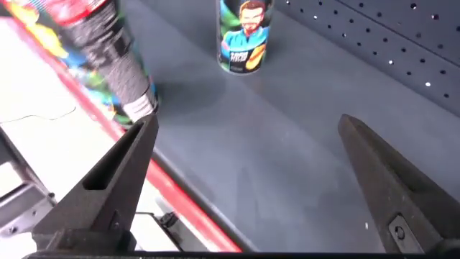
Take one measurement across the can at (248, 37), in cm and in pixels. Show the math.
True size ≈ 5.9 cm
Endpoints: (217, 37), (267, 37)
Size in the image = 267 − 217 = 50 px
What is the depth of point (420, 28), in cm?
26.4
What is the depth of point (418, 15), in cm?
25.8
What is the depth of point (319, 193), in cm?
24.4
